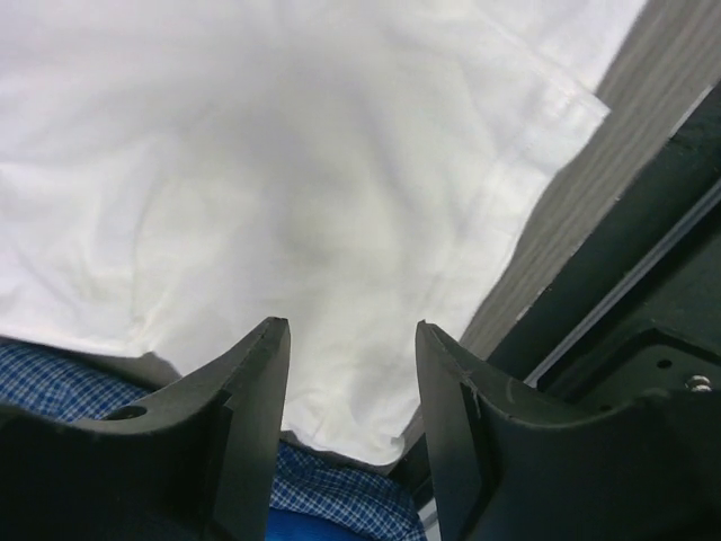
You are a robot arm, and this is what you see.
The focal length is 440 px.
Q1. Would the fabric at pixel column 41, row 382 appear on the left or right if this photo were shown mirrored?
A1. right

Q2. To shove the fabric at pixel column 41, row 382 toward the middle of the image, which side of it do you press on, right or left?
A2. left

